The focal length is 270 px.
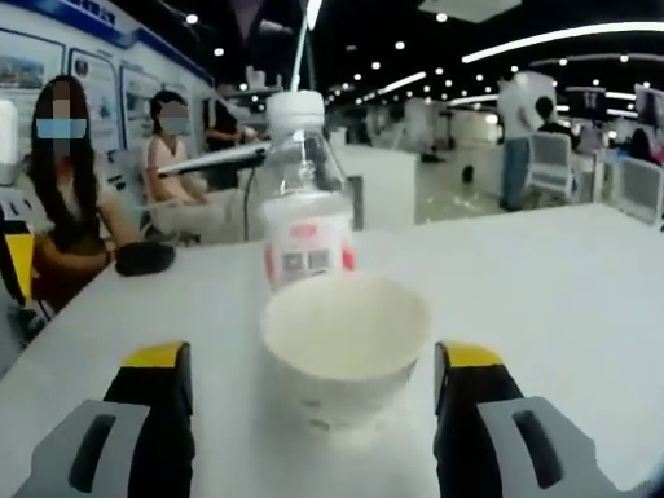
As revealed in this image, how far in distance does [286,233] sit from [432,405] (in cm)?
13.7

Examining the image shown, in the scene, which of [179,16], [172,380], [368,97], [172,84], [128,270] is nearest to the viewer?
[172,380]

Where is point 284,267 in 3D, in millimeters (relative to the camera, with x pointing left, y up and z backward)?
(26, -10, -146)

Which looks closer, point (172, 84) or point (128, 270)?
point (128, 270)

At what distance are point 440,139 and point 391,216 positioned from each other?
3459 millimetres

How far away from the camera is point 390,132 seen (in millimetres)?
4411

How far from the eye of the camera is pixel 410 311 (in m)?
0.114

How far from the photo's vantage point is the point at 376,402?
0.316 feet

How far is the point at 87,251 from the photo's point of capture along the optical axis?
534 mm

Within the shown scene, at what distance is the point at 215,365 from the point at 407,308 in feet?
0.483

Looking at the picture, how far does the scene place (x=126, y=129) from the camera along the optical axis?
1.805 metres

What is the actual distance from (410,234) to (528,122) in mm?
3138

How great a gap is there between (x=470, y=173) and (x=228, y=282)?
479.2 cm

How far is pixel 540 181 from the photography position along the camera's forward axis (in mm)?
1828

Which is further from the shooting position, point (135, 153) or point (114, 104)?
point (135, 153)

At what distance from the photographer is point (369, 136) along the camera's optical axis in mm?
4421

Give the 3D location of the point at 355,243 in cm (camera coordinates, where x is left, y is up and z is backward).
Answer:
(-3.3, 0.7, -38.6)

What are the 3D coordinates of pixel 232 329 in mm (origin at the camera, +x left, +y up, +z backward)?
(85, -71, -221)

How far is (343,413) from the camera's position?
0.096 metres

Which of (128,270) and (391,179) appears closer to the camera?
(128,270)

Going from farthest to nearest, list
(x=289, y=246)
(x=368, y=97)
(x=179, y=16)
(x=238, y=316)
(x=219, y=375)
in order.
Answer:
(x=368, y=97) → (x=179, y=16) → (x=238, y=316) → (x=219, y=375) → (x=289, y=246)

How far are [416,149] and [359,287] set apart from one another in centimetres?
501.2

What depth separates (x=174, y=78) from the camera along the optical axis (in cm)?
265.7
